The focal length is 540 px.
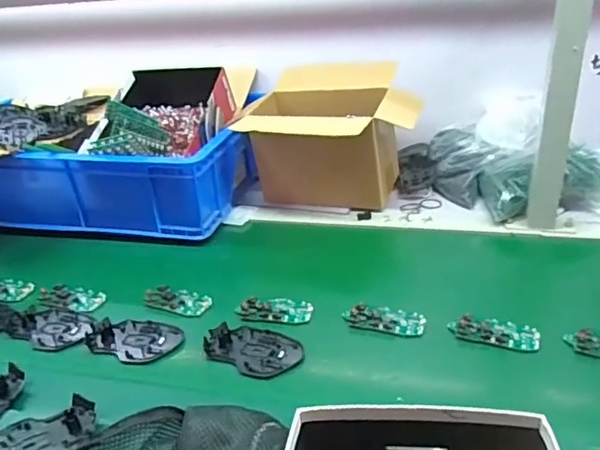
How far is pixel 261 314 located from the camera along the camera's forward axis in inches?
26.75

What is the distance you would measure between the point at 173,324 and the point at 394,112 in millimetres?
459

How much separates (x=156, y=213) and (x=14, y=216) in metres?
0.291

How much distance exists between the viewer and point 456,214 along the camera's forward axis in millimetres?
883

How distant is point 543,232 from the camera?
2.676 ft

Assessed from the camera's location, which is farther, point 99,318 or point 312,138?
point 312,138

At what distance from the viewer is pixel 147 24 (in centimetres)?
115.7

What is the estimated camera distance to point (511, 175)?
0.847 metres

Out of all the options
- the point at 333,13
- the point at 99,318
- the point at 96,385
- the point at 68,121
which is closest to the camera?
the point at 96,385

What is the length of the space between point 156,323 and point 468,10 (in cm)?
79.0

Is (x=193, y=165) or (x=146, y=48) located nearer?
(x=193, y=165)

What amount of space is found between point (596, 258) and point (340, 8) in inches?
27.64

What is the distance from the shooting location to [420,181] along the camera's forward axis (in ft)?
3.130

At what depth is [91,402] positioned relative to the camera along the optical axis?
55.7cm

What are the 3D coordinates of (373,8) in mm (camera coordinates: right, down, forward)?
(150, -443, 1105)

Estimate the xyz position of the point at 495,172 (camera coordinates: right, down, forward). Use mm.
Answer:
(315, -84, 867)

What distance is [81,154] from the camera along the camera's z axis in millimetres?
855

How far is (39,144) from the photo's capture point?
85.8 centimetres

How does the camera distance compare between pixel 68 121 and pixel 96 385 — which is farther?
pixel 68 121

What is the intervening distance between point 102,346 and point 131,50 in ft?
2.462

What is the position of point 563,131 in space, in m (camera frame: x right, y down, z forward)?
(0.360, -0.127, 0.736)

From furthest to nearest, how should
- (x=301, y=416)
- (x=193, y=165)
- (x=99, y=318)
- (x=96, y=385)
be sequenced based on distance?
(x=193, y=165) → (x=99, y=318) → (x=96, y=385) → (x=301, y=416)

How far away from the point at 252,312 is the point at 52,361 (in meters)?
0.237
